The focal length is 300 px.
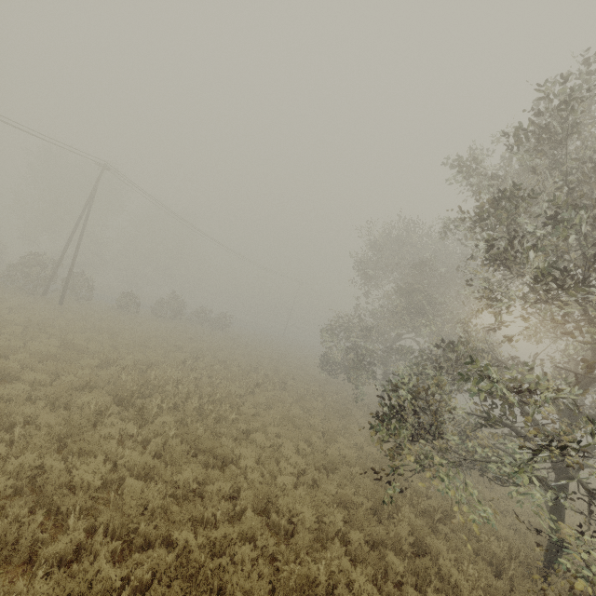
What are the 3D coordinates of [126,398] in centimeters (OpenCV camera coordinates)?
(-607, 354, 1053)

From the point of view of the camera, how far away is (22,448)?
679cm

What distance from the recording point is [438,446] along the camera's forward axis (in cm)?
852

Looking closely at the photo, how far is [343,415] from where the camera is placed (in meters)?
17.1

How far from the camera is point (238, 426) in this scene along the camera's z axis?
11.3 meters

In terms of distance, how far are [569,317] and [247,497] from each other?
856cm

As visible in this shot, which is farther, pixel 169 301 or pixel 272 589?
pixel 169 301

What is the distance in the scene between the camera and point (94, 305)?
92.1ft

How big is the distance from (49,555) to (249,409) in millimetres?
8873

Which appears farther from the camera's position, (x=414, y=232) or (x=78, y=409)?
(x=414, y=232)

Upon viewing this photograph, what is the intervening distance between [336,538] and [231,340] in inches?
1052

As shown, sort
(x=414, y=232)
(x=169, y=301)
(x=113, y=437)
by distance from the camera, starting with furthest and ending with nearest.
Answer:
(x=169, y=301), (x=414, y=232), (x=113, y=437)

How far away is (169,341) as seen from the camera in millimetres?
23219

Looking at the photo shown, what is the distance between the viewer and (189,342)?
24.8 metres

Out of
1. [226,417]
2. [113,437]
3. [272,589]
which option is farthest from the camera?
[226,417]

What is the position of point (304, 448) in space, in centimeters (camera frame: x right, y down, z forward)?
(22, 540, 1070)

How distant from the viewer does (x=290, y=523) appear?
6.96m

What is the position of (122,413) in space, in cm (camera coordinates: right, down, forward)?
(-562, 371, 954)

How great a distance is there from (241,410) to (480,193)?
1114 cm

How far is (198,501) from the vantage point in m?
6.71

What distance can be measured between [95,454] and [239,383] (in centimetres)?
934

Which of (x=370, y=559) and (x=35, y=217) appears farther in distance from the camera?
(x=35, y=217)
